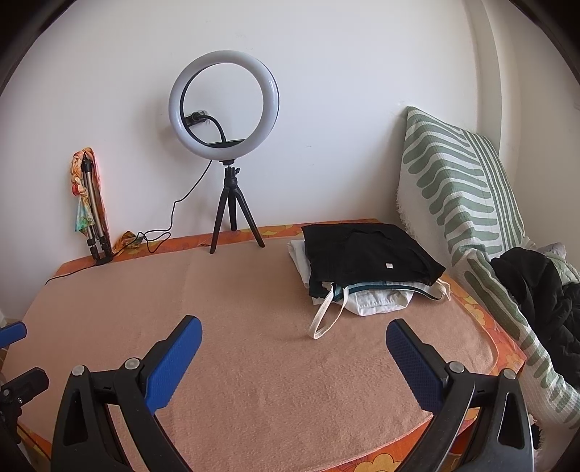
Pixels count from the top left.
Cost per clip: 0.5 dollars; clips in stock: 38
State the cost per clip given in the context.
The cost per clip is 0.5 dollars.

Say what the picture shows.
It shows a gripper's view of a fabric-covered surface holding a ring light on a tripod and a stack of folded fabric items.

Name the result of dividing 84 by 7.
12

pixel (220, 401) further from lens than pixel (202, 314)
No

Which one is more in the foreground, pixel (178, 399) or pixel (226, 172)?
Pixel (178, 399)

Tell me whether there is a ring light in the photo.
Yes, there is.

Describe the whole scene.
A flat surface covered in brownish-pink fabric with an orange floral border stands against a white wall, with a ring light on a black tripod and a pile of folded fabric items on it. A green and white striped cloth is draped on the right, with dark fabric beside it. Black gripper fingers with blue inner pads show at the bottom of the view.

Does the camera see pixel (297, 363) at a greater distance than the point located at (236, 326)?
No

